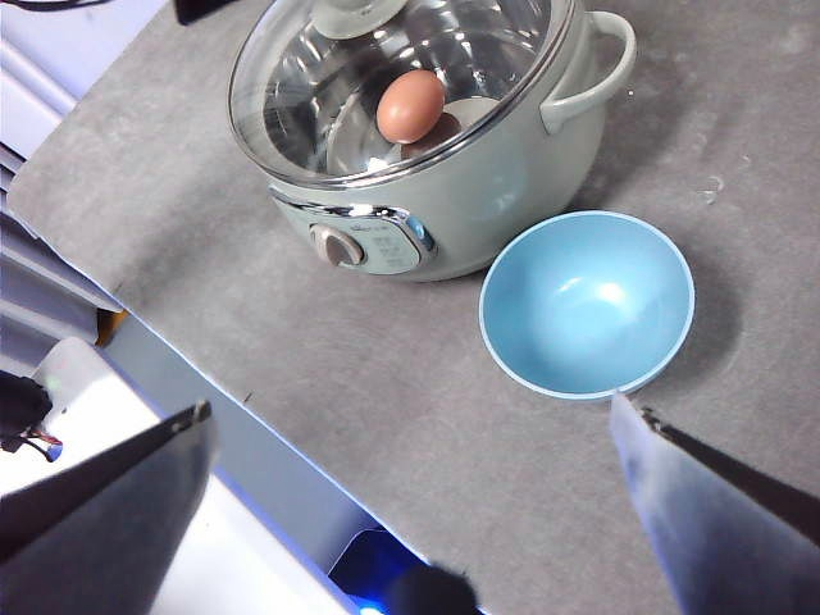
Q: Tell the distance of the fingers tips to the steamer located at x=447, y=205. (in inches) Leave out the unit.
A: 9.0
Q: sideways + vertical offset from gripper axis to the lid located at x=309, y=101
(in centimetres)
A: left by 8.6; up by 5.7
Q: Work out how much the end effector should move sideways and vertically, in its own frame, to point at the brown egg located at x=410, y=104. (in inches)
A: left by 0.2; up by 2.2
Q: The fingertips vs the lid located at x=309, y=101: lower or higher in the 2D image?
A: Lower.
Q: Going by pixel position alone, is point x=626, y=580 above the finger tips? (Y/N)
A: N.
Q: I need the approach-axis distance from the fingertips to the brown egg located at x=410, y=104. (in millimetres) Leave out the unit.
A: 330
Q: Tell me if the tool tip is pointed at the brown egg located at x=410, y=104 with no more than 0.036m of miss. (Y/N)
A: N.
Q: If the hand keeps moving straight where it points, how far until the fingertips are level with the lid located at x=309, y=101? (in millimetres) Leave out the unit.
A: 369
